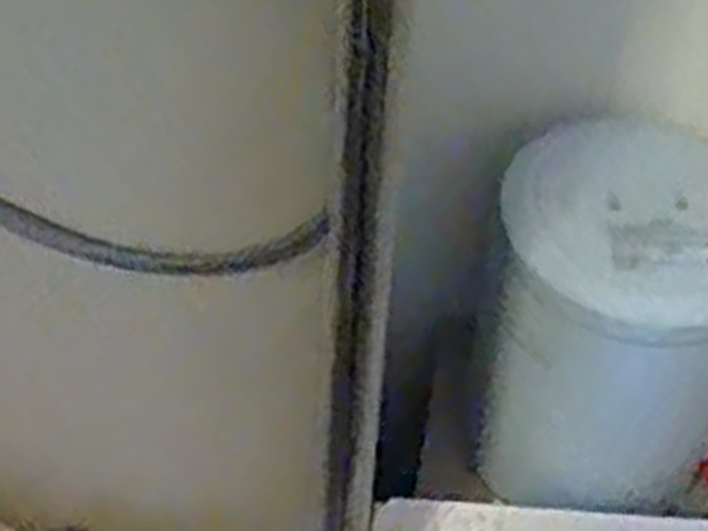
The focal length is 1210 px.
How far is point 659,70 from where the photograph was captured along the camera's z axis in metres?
0.63

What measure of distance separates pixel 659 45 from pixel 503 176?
10.5 centimetres

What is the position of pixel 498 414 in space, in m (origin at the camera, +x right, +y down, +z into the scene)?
(0.081, 0.083, 0.676)

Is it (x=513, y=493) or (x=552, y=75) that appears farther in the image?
(x=513, y=493)

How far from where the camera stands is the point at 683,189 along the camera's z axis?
618 millimetres

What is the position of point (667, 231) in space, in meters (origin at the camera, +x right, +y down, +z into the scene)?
(0.158, -0.017, 0.604)

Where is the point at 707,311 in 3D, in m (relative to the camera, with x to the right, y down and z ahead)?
(0.172, 0.022, 0.580)

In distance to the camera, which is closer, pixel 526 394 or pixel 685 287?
pixel 685 287

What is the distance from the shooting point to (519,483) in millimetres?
702

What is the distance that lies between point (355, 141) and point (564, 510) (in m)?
0.35

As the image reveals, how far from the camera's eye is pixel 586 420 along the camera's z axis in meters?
0.65

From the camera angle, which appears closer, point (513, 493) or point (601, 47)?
point (601, 47)

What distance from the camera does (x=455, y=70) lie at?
59.8cm

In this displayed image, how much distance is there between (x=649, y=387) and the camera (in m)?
0.62

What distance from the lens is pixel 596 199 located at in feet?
2.03

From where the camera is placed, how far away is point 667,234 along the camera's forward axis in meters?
0.60

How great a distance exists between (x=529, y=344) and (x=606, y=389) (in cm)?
4.6

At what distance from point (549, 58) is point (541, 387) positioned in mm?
174

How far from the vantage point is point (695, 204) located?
615mm

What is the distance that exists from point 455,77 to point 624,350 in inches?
6.33

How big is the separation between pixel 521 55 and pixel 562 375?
16.7 centimetres
